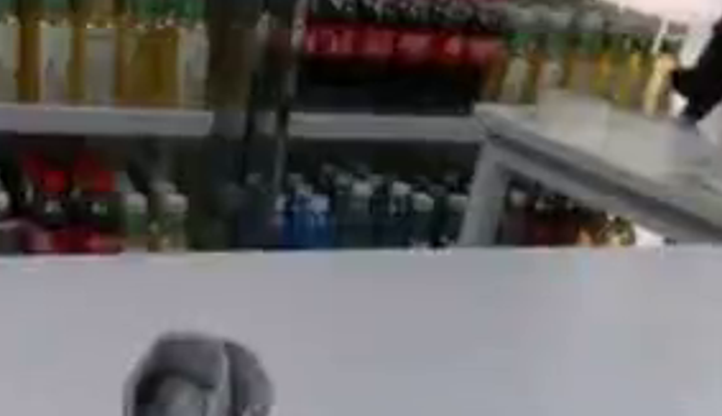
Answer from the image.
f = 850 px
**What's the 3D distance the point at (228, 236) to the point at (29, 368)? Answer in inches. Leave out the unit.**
36.9

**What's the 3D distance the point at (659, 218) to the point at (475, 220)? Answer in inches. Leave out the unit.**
14.2

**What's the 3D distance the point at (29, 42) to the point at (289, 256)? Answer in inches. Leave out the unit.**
30.4

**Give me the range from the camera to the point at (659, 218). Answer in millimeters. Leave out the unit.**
1136

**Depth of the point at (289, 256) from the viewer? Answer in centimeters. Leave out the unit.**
61.4

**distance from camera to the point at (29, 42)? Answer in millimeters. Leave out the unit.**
1193

